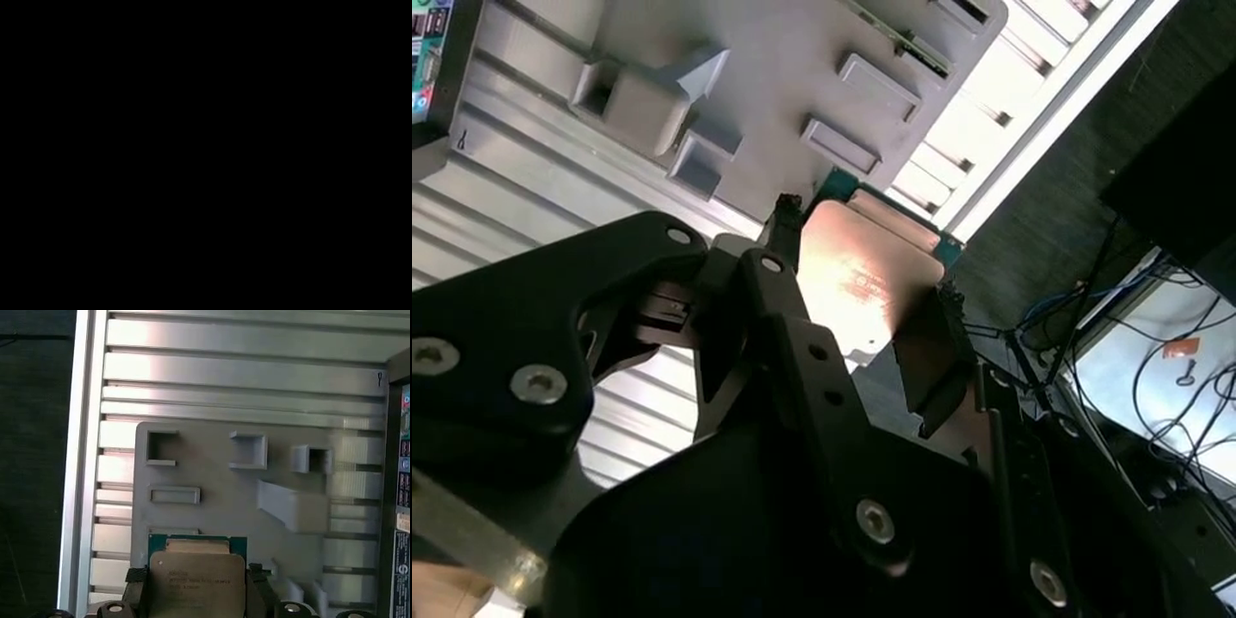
Operator: which one closer to camera, the cpu at pixel (x=195, y=603) or the fixture at pixel (x=246, y=496)? Answer in a sentence.
Robot: Of the cpu at pixel (x=195, y=603) and the fixture at pixel (x=246, y=496), the one in front from the camera's view is the cpu.
Operator: Which is closer to the camera if you compare the spot at pixel (x=395, y=610) and the spot at pixel (x=20, y=436)? Answer in a sentence.
Robot: Weighing the spot at pixel (x=395, y=610) against the spot at pixel (x=20, y=436) for camera distance, the nearer is the spot at pixel (x=395, y=610).
Operator: Checking: how far is the spot at pixel (x=248, y=496) from my camera right now? Answer in a sentence.
Robot: The spot at pixel (x=248, y=496) appears at a camera distance of 395 millimeters.
